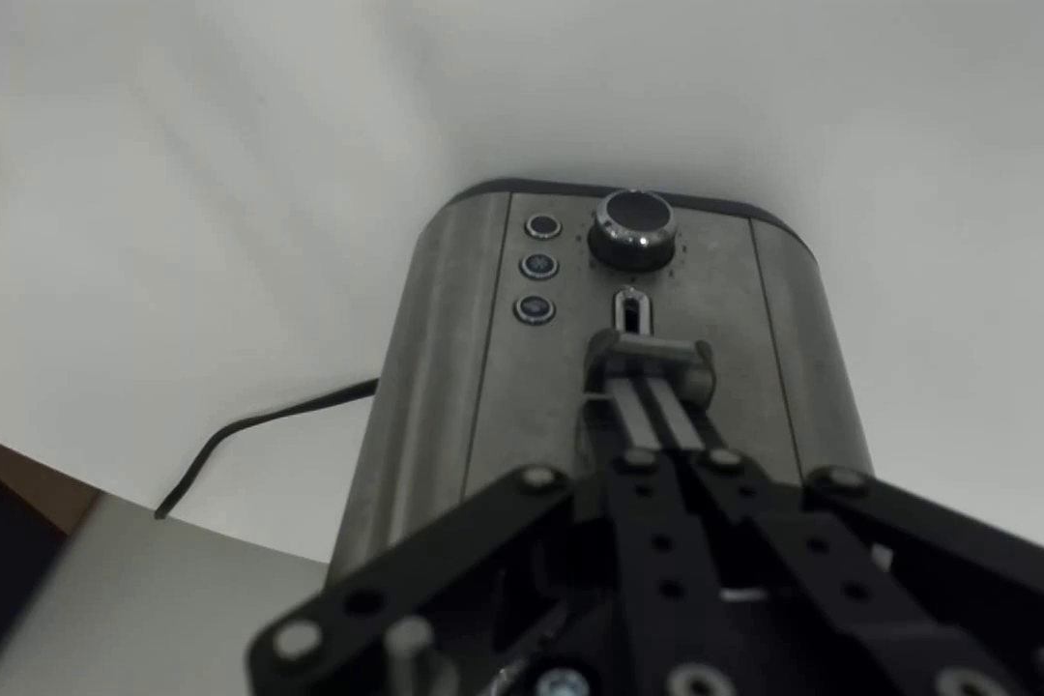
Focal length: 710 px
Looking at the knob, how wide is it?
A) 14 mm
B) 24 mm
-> B
